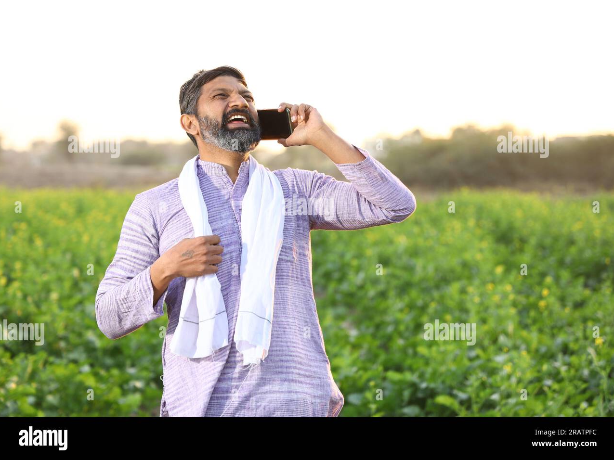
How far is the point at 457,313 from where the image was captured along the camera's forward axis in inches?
218

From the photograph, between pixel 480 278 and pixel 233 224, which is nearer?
pixel 233 224

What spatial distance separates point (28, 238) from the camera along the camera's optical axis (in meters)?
9.65

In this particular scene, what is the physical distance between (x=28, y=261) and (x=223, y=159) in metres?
5.90

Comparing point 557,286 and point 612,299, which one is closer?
point 612,299

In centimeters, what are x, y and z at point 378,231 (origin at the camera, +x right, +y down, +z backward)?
(116, 3, -999)

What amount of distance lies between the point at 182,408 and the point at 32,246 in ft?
24.4

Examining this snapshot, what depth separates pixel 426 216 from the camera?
43.5 ft

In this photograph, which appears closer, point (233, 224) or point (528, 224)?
point (233, 224)

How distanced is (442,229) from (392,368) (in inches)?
253

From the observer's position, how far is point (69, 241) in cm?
856

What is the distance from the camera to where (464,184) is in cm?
3090

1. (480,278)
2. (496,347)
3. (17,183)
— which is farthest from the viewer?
(17,183)

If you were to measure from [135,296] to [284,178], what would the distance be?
0.67 meters

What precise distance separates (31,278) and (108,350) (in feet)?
5.31

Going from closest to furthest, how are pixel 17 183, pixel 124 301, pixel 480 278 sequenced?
pixel 124 301 < pixel 480 278 < pixel 17 183

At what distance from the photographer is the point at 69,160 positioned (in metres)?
57.5

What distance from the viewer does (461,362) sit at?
162 inches

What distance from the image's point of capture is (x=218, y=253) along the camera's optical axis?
68.8 inches

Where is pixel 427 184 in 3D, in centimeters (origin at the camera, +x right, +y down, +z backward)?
(609, -230, -3113)

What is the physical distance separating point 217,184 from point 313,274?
6.63 meters

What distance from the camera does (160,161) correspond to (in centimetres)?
6055

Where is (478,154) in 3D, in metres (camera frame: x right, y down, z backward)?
(8.61, -3.78, -30.83)
